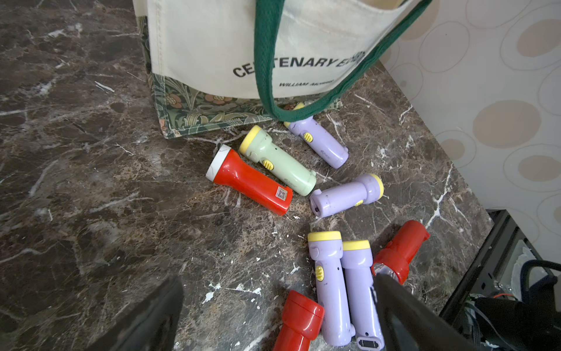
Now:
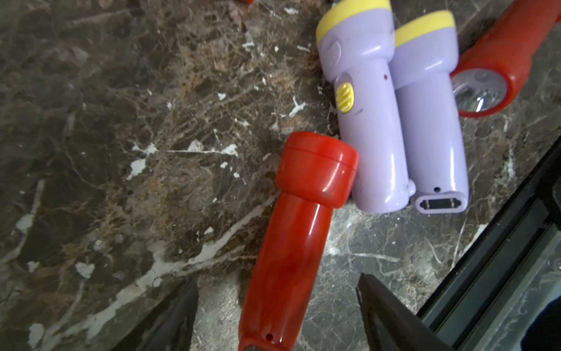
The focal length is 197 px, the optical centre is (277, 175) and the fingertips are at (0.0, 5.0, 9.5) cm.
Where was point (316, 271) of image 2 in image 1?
out of view
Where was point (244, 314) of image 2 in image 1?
out of view
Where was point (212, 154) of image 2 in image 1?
[248, 293]
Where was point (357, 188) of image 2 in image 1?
[323, 327]
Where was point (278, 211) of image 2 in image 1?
[281, 337]
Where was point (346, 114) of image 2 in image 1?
[320, 282]
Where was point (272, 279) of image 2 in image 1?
out of view
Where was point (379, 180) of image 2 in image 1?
[335, 325]
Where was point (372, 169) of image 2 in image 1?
[331, 317]
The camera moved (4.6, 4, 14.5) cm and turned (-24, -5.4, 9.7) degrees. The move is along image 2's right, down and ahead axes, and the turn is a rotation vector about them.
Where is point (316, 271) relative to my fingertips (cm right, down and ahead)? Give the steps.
In image 1: out of view, so can't triangulate
Depth by eye ≈ 11.0 cm
Right of the camera ≈ 2.2 cm
Down from the camera ≈ 5.0 cm
Offset = (right, down, depth) - fingertips = (2.2, 5.0, 11.0) - (0.0, 5.0, 9.5) = (2.2, 0.0, 1.5) cm
Between the fingers? maybe
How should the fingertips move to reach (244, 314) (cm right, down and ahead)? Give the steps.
In image 1: out of view, so can't triangulate
Depth by eye ≈ 10.5 cm
Right of the camera ≈ -1.7 cm
Down from the camera ≈ 7.0 cm
Offset = (right, down, depth) - fingertips = (-1.7, 7.0, 10.5) - (0.0, 5.0, 9.5) = (-1.7, 2.0, 1.0) cm
Between the fingers? no
